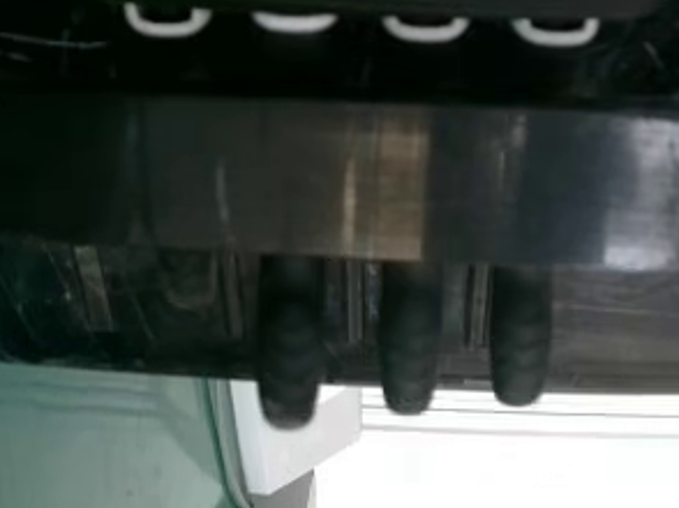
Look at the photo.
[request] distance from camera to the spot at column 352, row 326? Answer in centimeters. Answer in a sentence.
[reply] The camera is separated from the spot at column 352, row 326 by 28.6 cm.
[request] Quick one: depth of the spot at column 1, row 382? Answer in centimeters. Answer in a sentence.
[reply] The spot at column 1, row 382 has a depth from the camera of 32.8 cm.
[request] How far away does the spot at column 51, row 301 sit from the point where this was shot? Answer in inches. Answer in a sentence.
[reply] Looking through the camera, the spot at column 51, row 301 is about 10.6 in away.
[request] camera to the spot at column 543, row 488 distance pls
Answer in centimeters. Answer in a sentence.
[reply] Measured from the camera, the spot at column 543, row 488 is 91.8 cm away.
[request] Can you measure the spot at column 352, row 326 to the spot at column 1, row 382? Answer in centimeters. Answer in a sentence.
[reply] As the crow flies, the spot at column 352, row 326 to the spot at column 1, row 382 is 14.1 cm.
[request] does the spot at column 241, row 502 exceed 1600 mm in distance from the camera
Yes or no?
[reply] no
